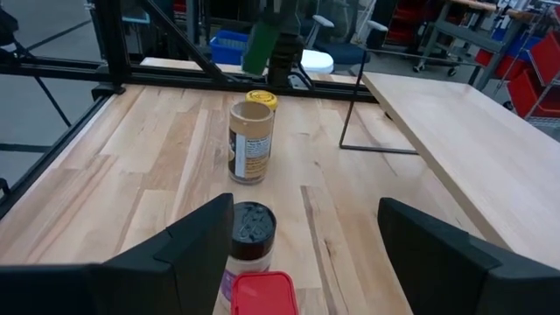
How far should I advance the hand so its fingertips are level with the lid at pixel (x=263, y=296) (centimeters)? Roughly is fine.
7
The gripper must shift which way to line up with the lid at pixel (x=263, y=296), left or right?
left
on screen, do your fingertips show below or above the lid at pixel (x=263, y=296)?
above
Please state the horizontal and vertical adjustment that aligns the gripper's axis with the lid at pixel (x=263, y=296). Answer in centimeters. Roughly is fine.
2 to the left; 11 down
